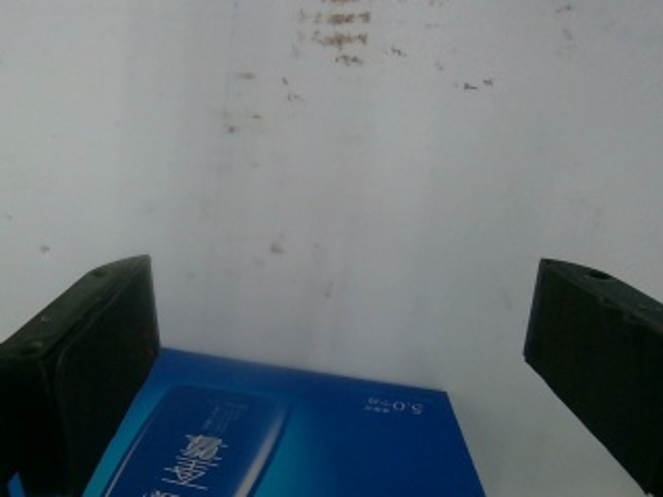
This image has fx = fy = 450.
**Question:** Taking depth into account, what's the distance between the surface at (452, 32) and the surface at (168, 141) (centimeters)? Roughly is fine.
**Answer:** approximately 17cm

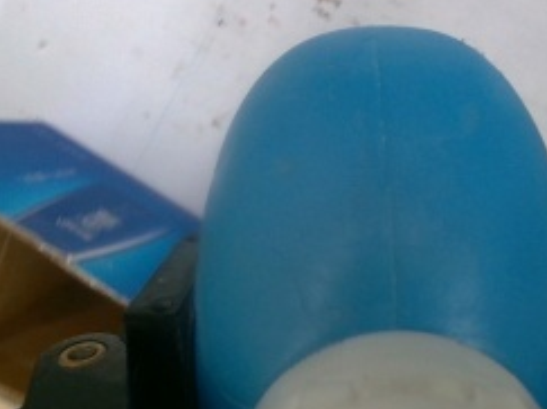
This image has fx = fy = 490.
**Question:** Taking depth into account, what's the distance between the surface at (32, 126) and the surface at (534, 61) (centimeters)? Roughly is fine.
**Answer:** approximately 39cm

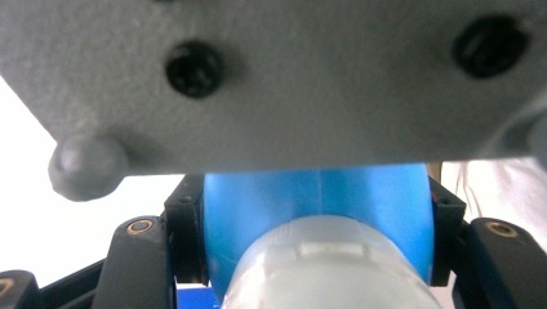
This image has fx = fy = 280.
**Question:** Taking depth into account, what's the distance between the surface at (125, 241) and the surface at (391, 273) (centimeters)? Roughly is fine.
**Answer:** approximately 6cm

